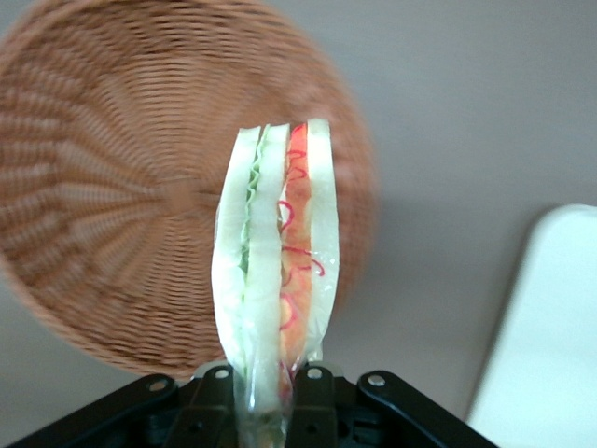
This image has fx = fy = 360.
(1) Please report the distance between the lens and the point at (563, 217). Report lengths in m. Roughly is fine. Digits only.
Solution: 0.31
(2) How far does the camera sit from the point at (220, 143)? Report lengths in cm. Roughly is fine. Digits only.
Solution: 30
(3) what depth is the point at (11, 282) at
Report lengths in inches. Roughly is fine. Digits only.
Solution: 11
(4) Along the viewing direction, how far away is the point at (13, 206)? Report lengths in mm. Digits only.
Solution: 285
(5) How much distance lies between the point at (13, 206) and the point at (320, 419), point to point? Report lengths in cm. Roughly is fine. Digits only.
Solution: 31
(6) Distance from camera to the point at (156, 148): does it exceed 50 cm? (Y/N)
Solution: N
